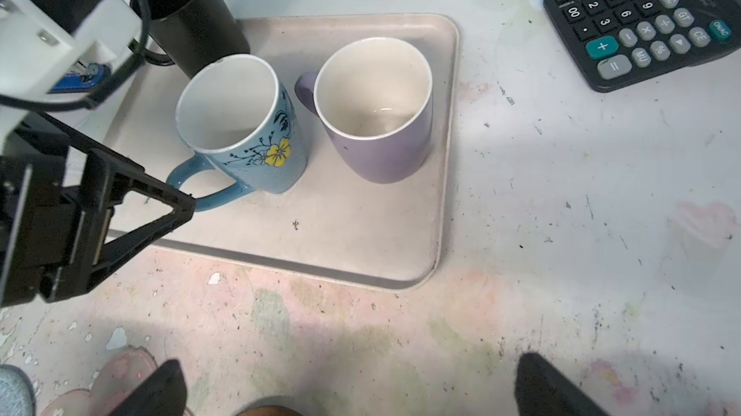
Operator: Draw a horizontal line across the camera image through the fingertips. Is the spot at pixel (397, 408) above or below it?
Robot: Below.
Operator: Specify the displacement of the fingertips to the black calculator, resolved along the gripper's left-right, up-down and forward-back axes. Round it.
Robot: 0.29 m to the right, 0.07 m up, 0.27 m forward.
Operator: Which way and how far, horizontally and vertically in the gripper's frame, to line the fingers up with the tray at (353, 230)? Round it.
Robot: 0.01 m to the right, 0.10 m down.
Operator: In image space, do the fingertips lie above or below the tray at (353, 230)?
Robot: Below.
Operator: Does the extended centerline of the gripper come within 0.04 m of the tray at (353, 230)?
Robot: No.
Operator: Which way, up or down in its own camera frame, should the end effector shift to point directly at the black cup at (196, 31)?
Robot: Up.
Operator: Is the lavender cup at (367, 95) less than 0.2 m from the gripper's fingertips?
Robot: No.
